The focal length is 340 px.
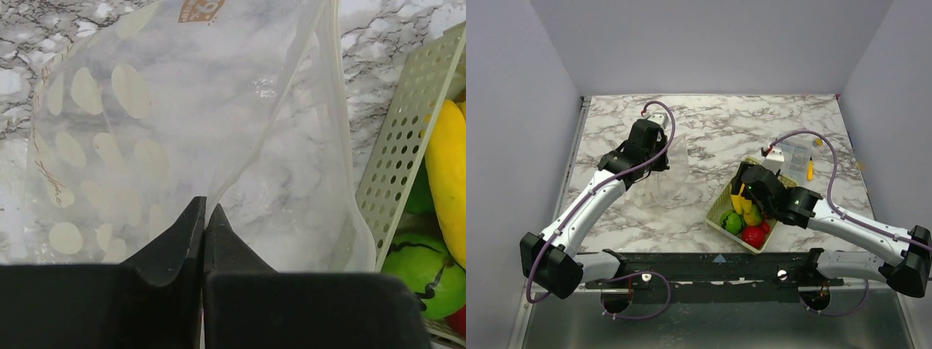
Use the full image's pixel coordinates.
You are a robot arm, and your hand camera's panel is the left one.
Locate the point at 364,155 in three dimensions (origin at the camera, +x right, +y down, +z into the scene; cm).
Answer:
(14.1, -2.0, 37.3)

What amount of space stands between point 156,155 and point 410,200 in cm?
24.7

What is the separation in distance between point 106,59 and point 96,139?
0.07 metres

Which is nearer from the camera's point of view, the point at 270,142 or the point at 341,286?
the point at 341,286

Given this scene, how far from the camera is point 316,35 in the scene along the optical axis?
358 mm

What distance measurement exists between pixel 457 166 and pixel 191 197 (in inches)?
9.05

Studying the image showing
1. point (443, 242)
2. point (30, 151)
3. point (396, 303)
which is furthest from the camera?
point (443, 242)

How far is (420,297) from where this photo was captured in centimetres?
31.3

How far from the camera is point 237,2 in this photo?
13.05 inches

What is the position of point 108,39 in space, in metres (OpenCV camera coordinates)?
(-0.115, -0.125, 0.309)

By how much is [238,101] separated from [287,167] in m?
0.08

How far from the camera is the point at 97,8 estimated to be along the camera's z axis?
12.09 inches

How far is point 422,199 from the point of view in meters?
0.32

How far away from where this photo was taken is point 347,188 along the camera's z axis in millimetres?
367

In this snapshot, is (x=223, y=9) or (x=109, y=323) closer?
(x=109, y=323)

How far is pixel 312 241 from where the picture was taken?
1.208 ft

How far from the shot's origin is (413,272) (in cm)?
31.5
